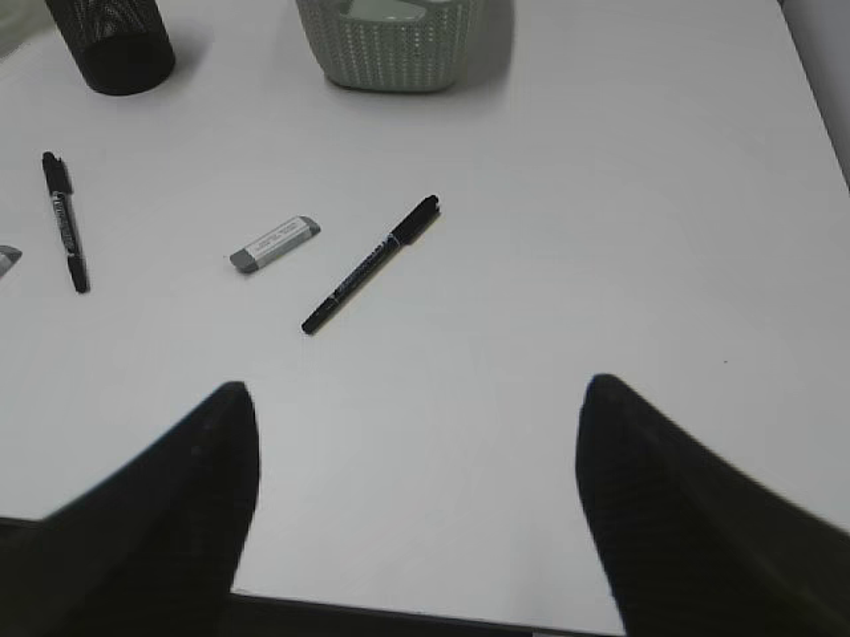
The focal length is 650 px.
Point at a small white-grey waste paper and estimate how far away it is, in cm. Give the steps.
Pixel: (299, 228)
Opposite edges: (236, 267), (312, 221)
Apparent span = √((312 - 236)² + (267 - 221)²) = 89 px
True span ≈ 6.1 cm
Depth = focal length × true span / apparent span = 650 × 6.1 / 89 = 44.6 cm
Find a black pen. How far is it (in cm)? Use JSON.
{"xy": [405, 232], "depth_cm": 45.0}
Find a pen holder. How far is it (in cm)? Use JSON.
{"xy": [116, 39], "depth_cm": 51.0}
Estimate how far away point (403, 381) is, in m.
0.392
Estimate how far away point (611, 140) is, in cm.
51.2
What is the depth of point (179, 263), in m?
0.445
